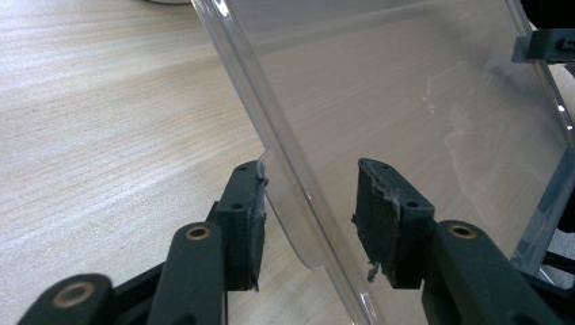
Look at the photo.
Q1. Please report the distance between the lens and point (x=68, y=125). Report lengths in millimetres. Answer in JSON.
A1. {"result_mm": 113}

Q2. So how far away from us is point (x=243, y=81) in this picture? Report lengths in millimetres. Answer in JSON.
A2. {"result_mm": 141}

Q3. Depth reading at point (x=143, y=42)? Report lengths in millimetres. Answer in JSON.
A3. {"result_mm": 145}

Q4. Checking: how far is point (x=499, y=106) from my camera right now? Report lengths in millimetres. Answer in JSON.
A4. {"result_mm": 265}

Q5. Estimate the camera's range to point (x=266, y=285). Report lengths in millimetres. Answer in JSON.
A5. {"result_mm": 117}

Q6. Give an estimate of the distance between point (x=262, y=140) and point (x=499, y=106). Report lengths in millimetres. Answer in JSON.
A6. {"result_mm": 247}

